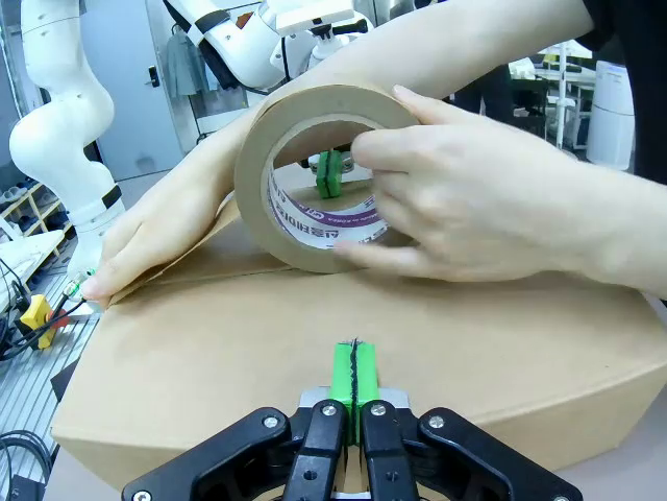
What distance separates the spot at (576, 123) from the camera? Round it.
Looks like 106 inches.
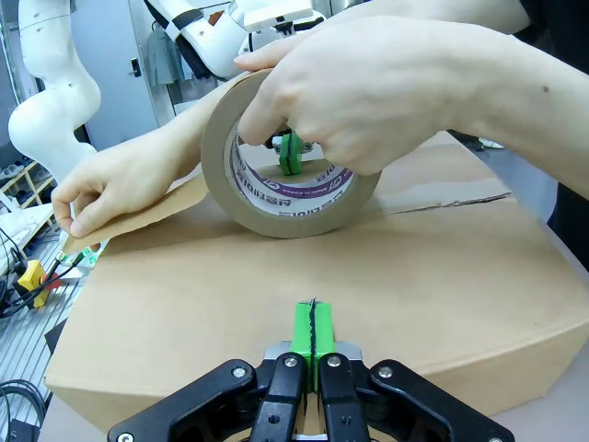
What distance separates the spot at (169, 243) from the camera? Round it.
Looks like 10 inches.
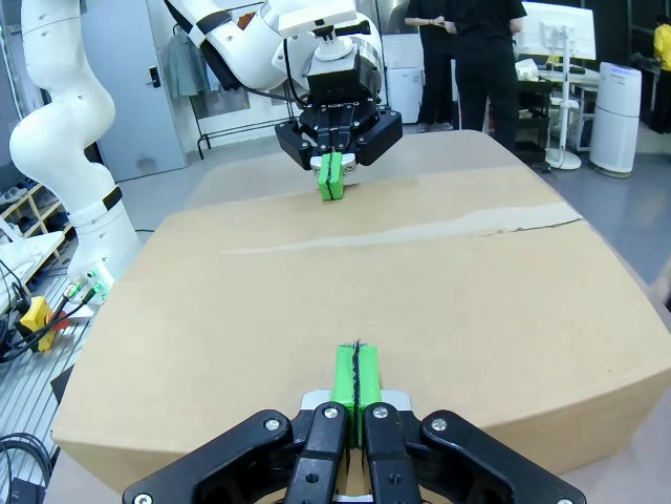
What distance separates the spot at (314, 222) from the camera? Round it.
Looks like 11 inches.
